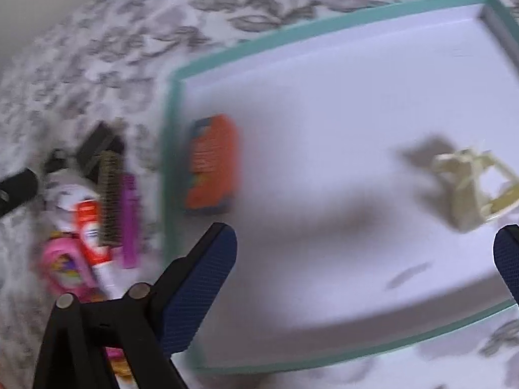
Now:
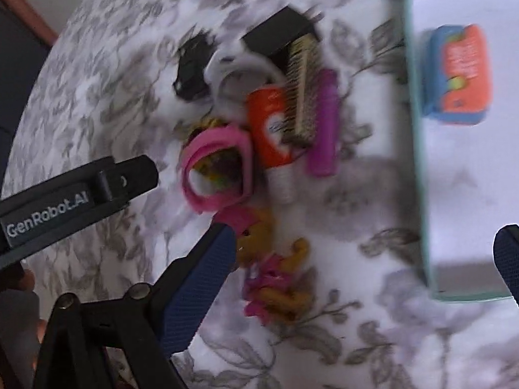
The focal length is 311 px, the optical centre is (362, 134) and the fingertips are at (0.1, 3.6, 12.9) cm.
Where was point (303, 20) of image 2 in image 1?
[110, 133]
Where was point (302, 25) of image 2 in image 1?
[110, 138]
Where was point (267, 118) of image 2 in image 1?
[84, 227]
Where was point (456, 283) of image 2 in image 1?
[219, 357]
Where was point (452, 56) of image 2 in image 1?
[196, 153]
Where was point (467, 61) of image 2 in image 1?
[209, 155]
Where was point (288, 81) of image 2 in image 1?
[99, 193]
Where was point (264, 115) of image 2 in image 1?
[82, 225]
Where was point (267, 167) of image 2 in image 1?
[93, 264]
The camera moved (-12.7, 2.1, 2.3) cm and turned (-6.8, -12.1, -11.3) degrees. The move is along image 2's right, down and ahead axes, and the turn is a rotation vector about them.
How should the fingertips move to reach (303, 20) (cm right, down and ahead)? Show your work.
In image 1: (110, 133)
Lens distortion: too large to triangulate
Depth ≈ 22.3 cm
Right of the camera ≈ -4.5 cm
Down from the camera ≈ -8.7 cm
Offset = (right, down, depth) − fingertips = (-4.5, -8.7, 22.3) − (0.1, 3.6, 12.9) = (-4.6, -12.3, 9.4) cm
Is that point where the fingertips would close? no
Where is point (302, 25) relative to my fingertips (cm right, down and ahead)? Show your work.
In image 1: (110, 138)
Lens distortion: too large to triangulate
Depth ≈ 22.1 cm
Right of the camera ≈ -4.5 cm
Down from the camera ≈ -8.2 cm
Offset = (right, down, depth) − fingertips = (-4.5, -8.2, 22.1) − (0.1, 3.6, 12.9) = (-4.6, -11.8, 9.2) cm
Is that point where the fingertips would close? no
